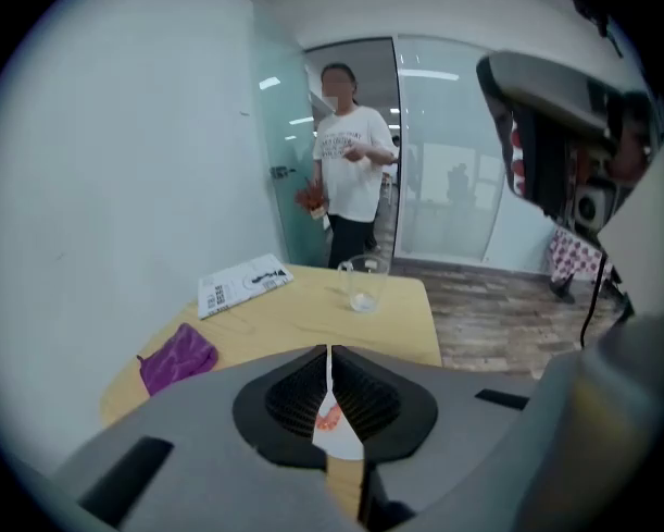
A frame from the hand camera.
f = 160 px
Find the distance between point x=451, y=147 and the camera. About 115.8 cm from the camera.
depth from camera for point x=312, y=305 38.1 cm from the camera.
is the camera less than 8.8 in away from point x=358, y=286 No
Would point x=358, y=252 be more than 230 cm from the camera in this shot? No
